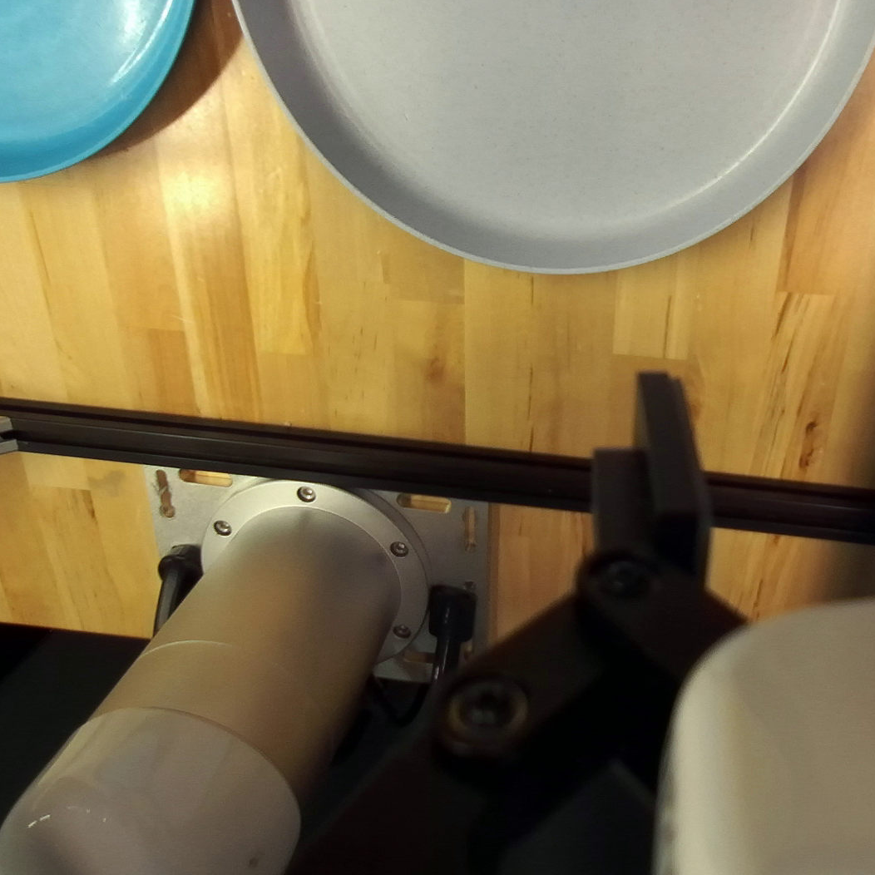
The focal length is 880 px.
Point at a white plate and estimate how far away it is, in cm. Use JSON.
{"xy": [564, 118], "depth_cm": 36.6}
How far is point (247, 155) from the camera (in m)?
0.393
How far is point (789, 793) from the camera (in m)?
0.065
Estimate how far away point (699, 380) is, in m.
0.418
